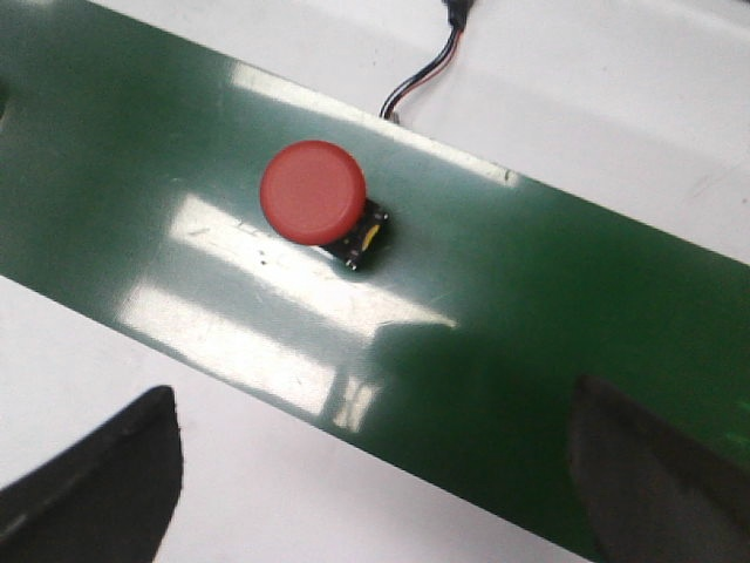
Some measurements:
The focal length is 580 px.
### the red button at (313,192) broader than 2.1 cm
yes

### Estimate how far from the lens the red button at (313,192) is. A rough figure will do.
7 in

